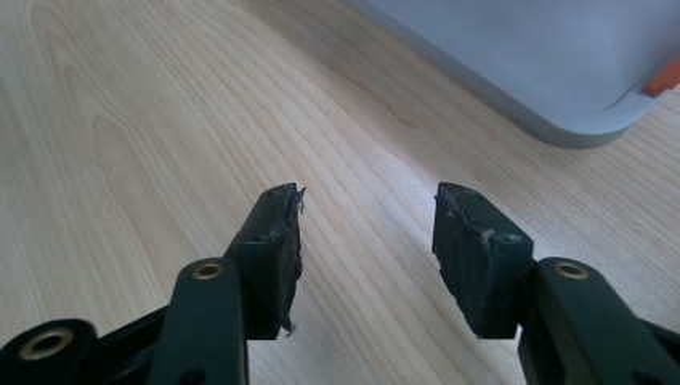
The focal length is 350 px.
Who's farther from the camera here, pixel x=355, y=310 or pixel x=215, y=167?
pixel x=215, y=167

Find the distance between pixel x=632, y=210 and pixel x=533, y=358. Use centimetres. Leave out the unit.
9.6

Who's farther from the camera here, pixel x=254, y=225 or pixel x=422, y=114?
pixel x=422, y=114

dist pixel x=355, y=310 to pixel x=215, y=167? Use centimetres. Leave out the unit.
10.2

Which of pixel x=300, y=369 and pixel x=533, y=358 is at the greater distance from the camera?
pixel x=300, y=369

